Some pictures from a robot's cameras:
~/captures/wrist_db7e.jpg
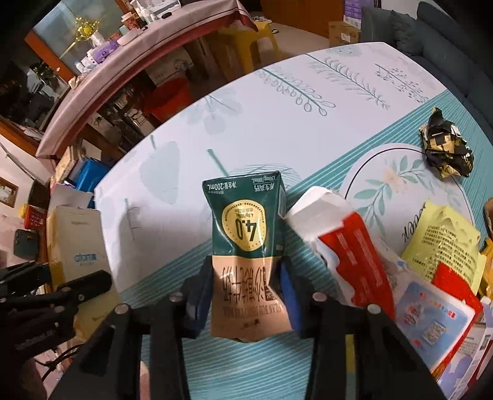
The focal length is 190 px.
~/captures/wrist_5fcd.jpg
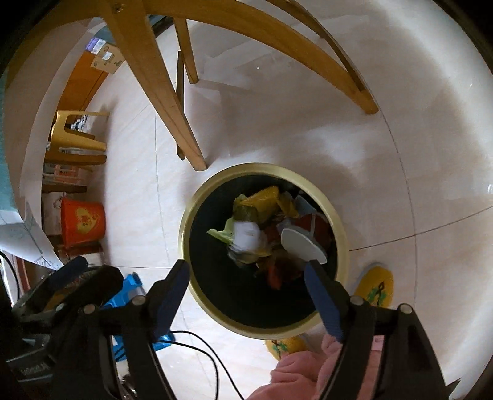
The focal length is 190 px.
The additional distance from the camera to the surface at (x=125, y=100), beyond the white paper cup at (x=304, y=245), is 57.0 cm.
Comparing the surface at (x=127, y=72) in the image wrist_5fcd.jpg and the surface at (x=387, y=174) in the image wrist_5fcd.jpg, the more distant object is the surface at (x=127, y=72) in the image wrist_5fcd.jpg.
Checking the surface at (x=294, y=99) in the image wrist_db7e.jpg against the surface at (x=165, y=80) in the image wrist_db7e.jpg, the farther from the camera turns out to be the surface at (x=165, y=80) in the image wrist_db7e.jpg.
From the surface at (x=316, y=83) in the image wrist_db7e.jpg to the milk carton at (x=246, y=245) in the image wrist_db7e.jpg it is 21.2 cm.
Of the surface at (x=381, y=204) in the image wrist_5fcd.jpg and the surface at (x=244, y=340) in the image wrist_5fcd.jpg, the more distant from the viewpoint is the surface at (x=244, y=340) in the image wrist_5fcd.jpg.
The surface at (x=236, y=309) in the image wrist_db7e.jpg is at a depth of 9.8 cm.
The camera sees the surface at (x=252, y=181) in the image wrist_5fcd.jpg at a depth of 28.2 cm.
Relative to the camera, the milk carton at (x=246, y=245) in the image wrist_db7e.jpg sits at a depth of 10.9 cm.
